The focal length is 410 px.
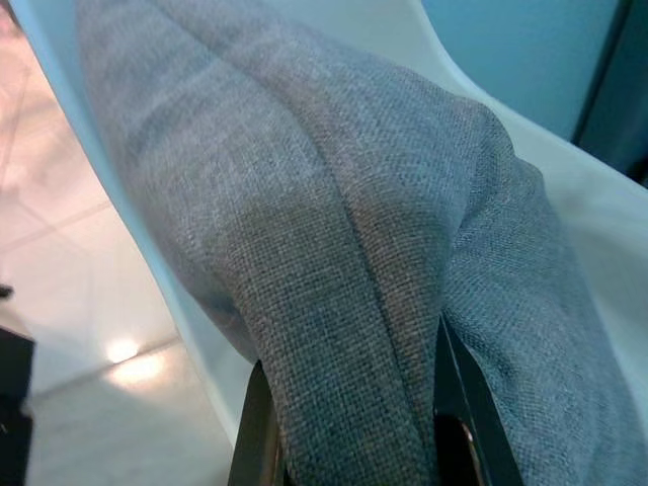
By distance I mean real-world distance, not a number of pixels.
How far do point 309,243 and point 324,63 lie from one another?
54 millimetres

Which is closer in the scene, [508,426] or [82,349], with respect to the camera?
[508,426]

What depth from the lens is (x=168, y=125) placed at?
117 mm

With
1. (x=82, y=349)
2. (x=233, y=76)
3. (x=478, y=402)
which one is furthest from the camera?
(x=82, y=349)

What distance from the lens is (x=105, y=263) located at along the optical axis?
96.9 centimetres

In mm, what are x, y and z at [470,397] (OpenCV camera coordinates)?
(23, 25, 65)

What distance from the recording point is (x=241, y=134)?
9.3 centimetres

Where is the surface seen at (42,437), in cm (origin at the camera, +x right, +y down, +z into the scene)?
(-54.7, 37.6, 78.5)

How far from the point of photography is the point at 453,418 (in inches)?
2.42

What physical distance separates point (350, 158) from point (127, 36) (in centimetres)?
12.4

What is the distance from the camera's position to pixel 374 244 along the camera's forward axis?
7.0 centimetres

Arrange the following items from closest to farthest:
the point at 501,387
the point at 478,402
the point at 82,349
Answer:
the point at 478,402
the point at 501,387
the point at 82,349

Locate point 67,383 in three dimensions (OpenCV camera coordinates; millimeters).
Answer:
(-524, 285, 824)

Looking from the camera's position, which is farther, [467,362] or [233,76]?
[233,76]

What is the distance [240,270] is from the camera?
71mm

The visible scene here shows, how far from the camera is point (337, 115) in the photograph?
8.5 centimetres

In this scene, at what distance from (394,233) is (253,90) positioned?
0.194 feet

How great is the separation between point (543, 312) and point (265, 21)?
0.396ft

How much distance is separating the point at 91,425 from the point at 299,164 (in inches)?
35.52

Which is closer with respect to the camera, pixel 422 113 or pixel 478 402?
pixel 478 402

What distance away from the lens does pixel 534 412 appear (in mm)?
89

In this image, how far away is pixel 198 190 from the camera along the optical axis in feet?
0.29
